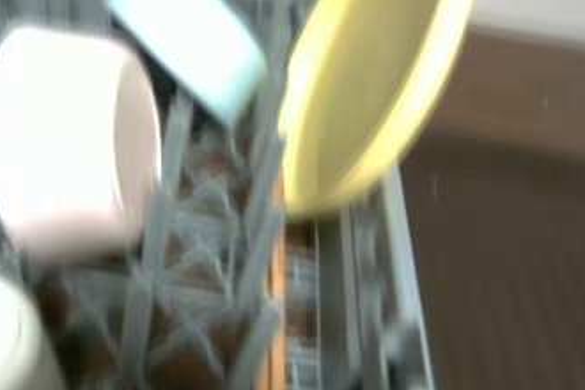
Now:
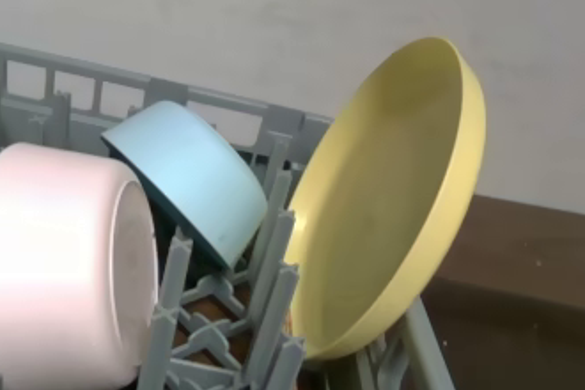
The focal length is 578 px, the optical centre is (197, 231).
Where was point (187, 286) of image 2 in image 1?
[191, 145]
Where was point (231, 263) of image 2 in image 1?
[232, 123]
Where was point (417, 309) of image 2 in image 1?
[392, 173]
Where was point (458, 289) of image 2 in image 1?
[454, 141]
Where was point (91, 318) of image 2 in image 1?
[99, 194]
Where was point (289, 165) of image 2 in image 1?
[295, 11]
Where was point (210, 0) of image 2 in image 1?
out of view
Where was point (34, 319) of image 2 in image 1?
[49, 198]
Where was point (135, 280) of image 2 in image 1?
[137, 154]
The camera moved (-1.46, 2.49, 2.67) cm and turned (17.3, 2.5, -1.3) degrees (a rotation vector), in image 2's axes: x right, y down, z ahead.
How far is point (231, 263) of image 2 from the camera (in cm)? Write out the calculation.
Match in image 1: (232, 123)
Lens distortion: small
Without the rotation = (232, 123) rotated by (-17.3, -2.5, 1.3) degrees = (207, 300)
Shift in y = 300 - 263 = 37 px
Pixels from centre = 300 - 231 = 69 px
Depth = (focal length * move down - pixels from centre * move ahead) / shift = (578 * 2.49 - 69 * 2.67) / 37 = (1439.22 - 184.23) / 37 = 1254.99 / 37 = 33.9 cm
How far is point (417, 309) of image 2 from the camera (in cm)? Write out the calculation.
Match in image 1: (392, 173)
Lens distortion: small
Without the rotation = (392, 173) rotated by (-17.3, -2.5, 1.3) degrees = (366, 353)
Shift in x = 366 - 417 = -51 px
Pixels from centre = 366 - 197 = 169 px
Depth = (focal length * move right - pixels from centre * move ahead) / shift = (578 * (-1.46) - 169 * 2.67) / (-51) = (-843.88 - 451.23) / (-51) = -1295.11 / (-51) = 25.4 cm
